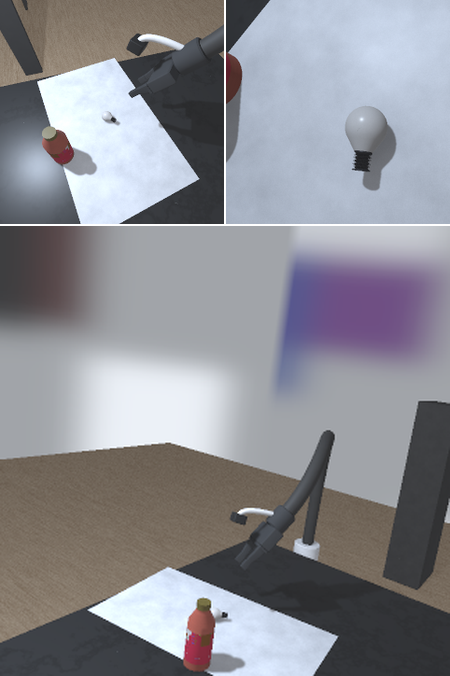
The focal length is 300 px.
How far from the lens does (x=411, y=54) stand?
0.241 metres

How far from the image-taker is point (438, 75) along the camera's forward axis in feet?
0.746

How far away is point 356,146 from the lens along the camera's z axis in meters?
0.216

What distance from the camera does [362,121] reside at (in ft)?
0.690

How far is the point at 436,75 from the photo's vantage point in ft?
0.748

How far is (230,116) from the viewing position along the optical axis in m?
0.298

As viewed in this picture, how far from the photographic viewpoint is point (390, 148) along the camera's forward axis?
23.0 cm
